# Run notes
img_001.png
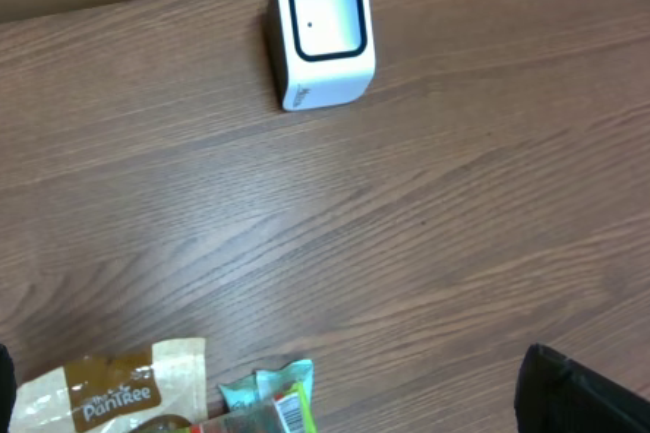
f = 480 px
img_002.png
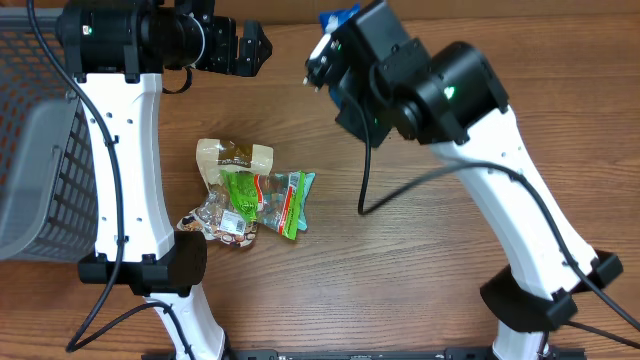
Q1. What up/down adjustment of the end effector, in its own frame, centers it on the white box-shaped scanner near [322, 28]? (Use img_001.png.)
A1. Nudge it 2.4 cm up.

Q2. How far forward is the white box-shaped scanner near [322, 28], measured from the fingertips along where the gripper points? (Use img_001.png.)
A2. 39.7 cm.

